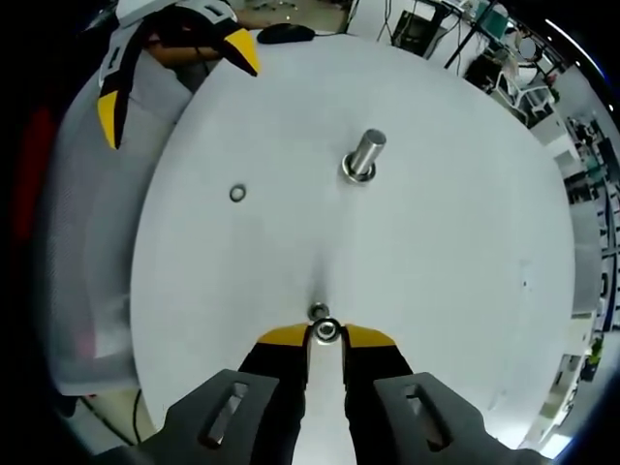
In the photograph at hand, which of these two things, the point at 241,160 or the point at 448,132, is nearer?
the point at 241,160

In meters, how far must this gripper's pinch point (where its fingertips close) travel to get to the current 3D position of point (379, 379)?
0.067

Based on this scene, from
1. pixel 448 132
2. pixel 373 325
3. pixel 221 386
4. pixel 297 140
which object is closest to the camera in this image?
pixel 221 386

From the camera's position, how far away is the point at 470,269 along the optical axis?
0.204m

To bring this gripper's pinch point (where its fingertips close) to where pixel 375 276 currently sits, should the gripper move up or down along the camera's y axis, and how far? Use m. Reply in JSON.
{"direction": "up", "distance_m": 0.023}

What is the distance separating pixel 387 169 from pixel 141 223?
11.68 inches

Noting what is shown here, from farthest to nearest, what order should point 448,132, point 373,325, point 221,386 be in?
point 448,132, point 373,325, point 221,386

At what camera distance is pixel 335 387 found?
0.166m

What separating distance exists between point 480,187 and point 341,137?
0.219 meters

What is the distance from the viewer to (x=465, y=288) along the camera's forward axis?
0.655ft

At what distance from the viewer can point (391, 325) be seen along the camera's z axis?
7.24 inches

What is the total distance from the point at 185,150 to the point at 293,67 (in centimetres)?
20.4

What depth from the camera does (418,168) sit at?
22.0 centimetres

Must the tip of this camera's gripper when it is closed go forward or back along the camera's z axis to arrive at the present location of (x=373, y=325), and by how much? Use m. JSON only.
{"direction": "forward", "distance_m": 0.058}

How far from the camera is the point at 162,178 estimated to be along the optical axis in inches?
7.44

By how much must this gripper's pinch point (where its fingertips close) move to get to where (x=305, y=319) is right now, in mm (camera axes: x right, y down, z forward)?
(-15, 14, 53)

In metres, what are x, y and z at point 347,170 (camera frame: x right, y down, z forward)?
(0.029, -0.064, 0.193)

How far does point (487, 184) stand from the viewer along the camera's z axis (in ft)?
0.769

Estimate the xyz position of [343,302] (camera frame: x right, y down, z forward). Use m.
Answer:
(0.024, 0.062, 0.184)

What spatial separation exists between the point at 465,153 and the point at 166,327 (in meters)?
0.459

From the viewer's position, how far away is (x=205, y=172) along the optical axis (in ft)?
0.639

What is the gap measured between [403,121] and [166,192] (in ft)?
1.034

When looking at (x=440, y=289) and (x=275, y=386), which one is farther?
(x=440, y=289)

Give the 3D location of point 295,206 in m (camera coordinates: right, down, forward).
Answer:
(-0.021, -0.029, 0.196)

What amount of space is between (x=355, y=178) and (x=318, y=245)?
74mm

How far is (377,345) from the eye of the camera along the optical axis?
8.0 centimetres

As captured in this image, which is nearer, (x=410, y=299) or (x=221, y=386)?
(x=221, y=386)
